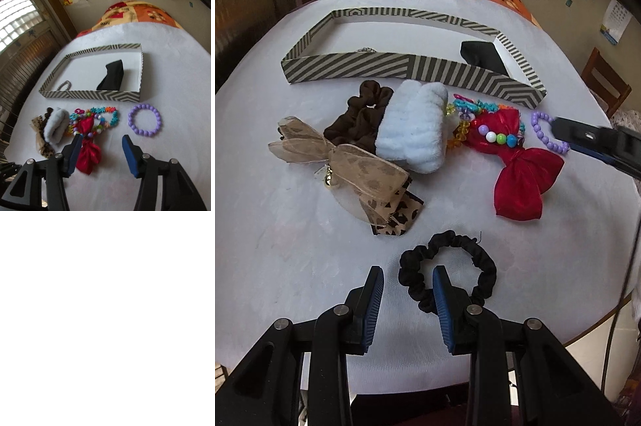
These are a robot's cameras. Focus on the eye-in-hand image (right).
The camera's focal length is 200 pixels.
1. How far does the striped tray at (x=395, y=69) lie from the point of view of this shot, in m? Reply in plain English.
The camera is separated from the striped tray at (x=395, y=69) by 0.177 metres.
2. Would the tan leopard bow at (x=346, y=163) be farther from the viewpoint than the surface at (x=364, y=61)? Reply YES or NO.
NO.
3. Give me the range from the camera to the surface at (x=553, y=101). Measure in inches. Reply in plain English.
The distance from the camera to the surface at (x=553, y=101) is 10.4 inches.
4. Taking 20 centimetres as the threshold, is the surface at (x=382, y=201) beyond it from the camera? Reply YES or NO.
NO.
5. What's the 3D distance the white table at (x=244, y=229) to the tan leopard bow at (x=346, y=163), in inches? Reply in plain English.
The distance separating the white table at (x=244, y=229) and the tan leopard bow at (x=346, y=163) is roughly 4.2 inches.
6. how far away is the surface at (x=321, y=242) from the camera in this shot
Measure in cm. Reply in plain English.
The distance from the camera to the surface at (x=321, y=242) is 12.9 centimetres.
